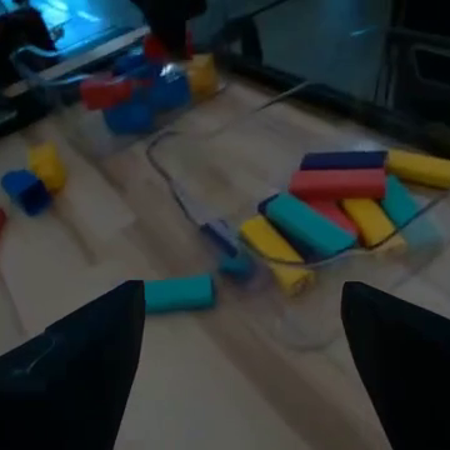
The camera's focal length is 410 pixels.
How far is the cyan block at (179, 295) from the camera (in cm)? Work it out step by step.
Actual size: about 2.5 cm
Edges: (178, 278), (181, 310)
Size in the image = sqrt((181 - 178)^2 + (310 - 278)^2) = 32 px
Depth = focal length * actual size / size in the image = 410 * 2.5 / 32 = 32.0 cm
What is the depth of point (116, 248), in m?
0.380
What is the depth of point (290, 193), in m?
0.347
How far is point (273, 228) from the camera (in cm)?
33.2
